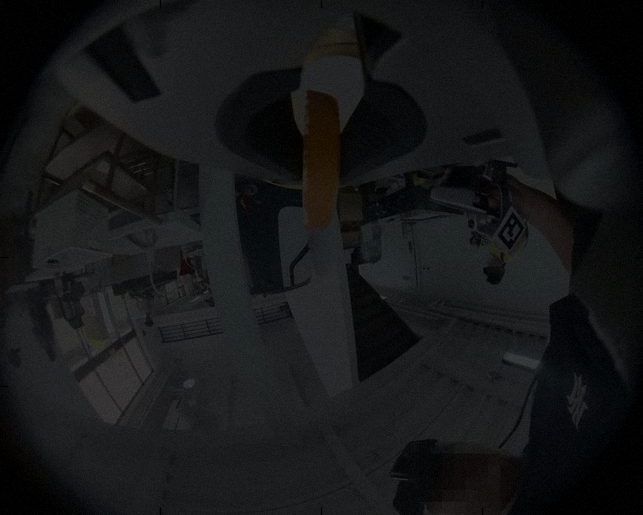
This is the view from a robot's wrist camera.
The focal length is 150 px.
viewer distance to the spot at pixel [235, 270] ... 0.81m
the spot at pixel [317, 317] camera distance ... 2.10m
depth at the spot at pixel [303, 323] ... 3.10m
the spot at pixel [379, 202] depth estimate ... 1.04m
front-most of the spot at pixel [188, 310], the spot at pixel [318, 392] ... The spot at pixel [318, 392]
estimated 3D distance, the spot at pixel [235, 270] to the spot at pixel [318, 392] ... 5.58m
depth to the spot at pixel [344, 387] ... 1.67m
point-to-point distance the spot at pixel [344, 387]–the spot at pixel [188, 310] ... 6.77m
